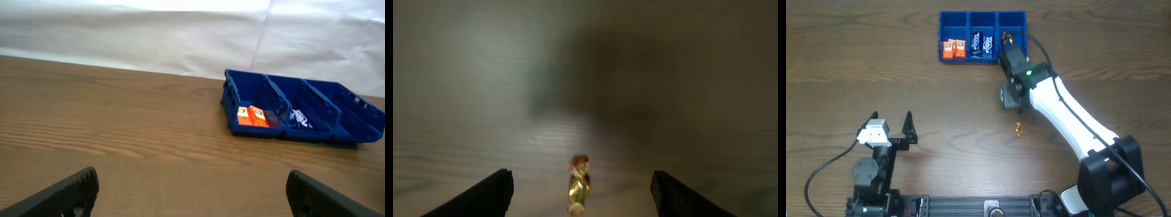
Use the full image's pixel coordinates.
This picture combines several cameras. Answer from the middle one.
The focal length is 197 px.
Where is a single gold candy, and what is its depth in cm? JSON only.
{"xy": [578, 188], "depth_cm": 25.6}
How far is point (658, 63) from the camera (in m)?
0.24
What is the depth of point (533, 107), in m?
0.24
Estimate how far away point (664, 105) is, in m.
0.25
